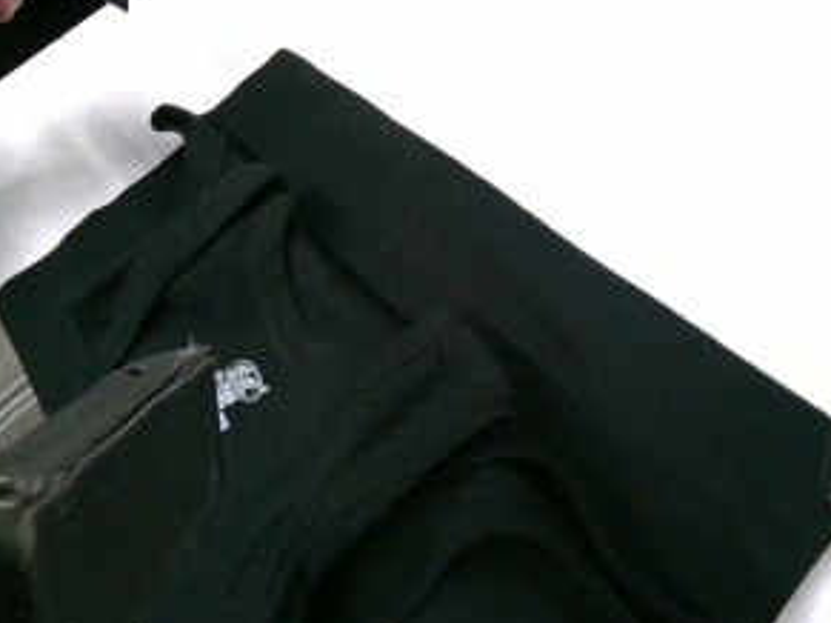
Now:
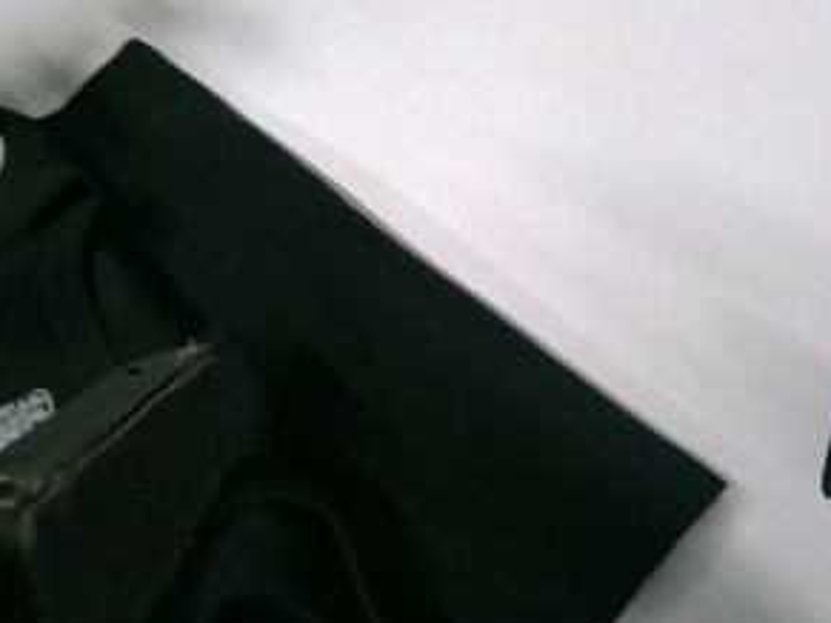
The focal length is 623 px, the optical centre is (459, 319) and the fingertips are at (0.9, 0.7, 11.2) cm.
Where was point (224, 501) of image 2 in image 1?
[464, 459]
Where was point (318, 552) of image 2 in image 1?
[555, 503]
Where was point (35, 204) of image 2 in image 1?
[245, 195]
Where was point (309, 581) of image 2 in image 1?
[553, 525]
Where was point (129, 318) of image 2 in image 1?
[332, 303]
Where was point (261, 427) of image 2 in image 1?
[507, 394]
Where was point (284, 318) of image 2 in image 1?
[471, 308]
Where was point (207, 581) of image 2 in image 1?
[447, 525]
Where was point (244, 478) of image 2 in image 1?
[486, 439]
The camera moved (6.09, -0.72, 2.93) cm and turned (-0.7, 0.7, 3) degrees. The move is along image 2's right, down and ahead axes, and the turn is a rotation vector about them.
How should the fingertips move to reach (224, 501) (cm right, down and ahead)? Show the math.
Same point in image 1: (464, 459)
Lens distortion: small
Corrected for the turn = (464, 459) rotated by (0.7, -0.7, -3) degrees = (463, 451)
Parallax in x = 463 − 224 = 239 px
Pixels from centre = 463 − 459 = 4 px
Depth = (focal length × move right − pixels from centre × move ahead) ÷ parallax = (623 × 6.09 − 4 × 2.93) ÷ 239 = (3794.07 − 11.72) ÷ 239 = 3782.35 ÷ 239 = 15.8 cm
Right of the camera = (x − centre x) × depth ÷ focal length = (224 − 459) × 15.8 ÷ 623 = -6.0 cm
Down from the camera = (y − centre y) × depth ÷ focal length = (501 − 319) × 15.8 ÷ 623 = 4.6 cm
From the fingertips = (right, down, depth) − fingertips = (-6.0, 4.6, 15.8) − (0.9, 0.7, 11.2) = (-6.9, 3.9, 4.6) cm
Between the fingers? no
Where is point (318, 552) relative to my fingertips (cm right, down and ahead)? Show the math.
Same point in image 1: (555, 503)
Lens distortion: small
Corrected for the turn = (555, 503) rotated by (0.7, -0.7, -3) degrees = (556, 489)
Parallax in x = 556 − 318 = 238 px
Pixels from centre = 556 − 459 = 97 px
Depth = (focal length × move right − pixels from centre × move ahead) ÷ parallax = (623 × 6.09 − 97 × 2.93) ÷ 238 = (3794.07 − 284.21) ÷ 238 = 3509.86 ÷ 238 = 14.7 cm
Right of the camera = (x − centre x) × depth ÷ focal length = (318 − 459) × 14.7 ÷ 623 = -3.3 cm
Down from the camera = (y − centre y) × depth ÷ focal length = (552 − 319) × 14.7 ÷ 623 = 5.5 cm
From the fingertips = (right, down, depth) − fingertips = (-3.3, 5.5, 14.7) − (0.9, 0.7, 11.2) = (-4.2, 4.8, 3.5) cm
Between the fingers? no
